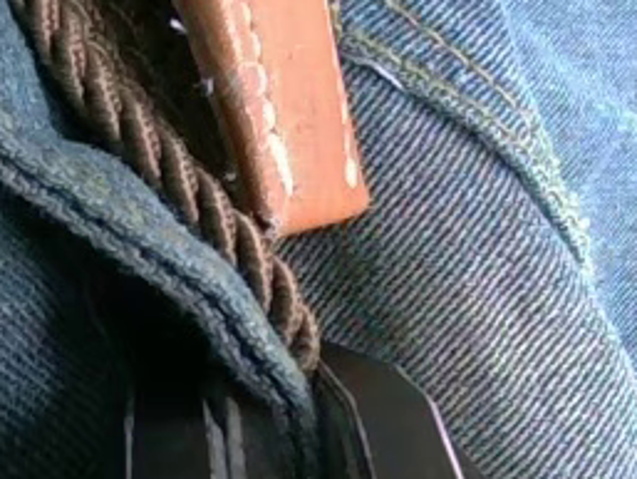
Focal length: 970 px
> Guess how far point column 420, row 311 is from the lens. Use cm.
The camera is 10.5 centimeters from point column 420, row 311.
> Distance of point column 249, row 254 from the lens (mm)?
Point column 249, row 254 sits about 86 millimeters away.
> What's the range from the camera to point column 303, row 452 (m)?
Estimated at 0.080 meters.
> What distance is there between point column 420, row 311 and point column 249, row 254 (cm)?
It's about 2.6 centimeters.
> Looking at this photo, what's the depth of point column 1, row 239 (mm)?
81 millimeters from the camera.
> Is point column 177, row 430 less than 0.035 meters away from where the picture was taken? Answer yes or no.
no
